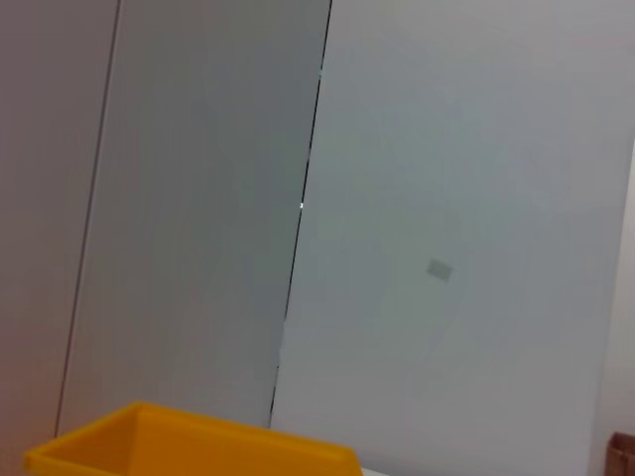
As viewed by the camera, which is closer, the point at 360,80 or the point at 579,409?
the point at 579,409

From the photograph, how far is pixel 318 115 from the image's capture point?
82.9 cm

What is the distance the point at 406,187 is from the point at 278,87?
0.693 ft

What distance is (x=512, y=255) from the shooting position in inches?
29.56

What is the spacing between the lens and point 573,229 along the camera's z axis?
2.399 feet

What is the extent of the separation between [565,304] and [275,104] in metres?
0.422

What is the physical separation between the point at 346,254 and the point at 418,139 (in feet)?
0.584

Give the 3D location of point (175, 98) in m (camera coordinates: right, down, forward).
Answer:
(-0.120, -0.126, 0.538)

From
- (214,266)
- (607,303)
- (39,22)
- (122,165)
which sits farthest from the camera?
(607,303)

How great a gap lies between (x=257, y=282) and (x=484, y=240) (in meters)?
0.289

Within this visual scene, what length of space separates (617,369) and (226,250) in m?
2.208

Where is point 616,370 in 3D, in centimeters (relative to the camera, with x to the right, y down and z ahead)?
(119.5, 50.8, 238.6)

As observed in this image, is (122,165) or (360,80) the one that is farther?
(360,80)

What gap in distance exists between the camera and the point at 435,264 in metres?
0.778

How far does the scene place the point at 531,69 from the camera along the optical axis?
0.753 meters

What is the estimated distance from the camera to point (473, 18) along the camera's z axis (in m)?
0.775

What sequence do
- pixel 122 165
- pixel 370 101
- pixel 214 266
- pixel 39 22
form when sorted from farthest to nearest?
pixel 370 101, pixel 214 266, pixel 122 165, pixel 39 22

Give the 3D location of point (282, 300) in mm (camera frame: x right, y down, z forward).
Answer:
(-39, 82, 818)

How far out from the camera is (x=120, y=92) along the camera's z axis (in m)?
0.473

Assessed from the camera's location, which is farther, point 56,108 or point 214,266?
point 214,266

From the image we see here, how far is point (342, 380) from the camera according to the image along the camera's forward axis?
31.86 inches

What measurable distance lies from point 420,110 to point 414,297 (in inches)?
9.64

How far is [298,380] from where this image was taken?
828 mm
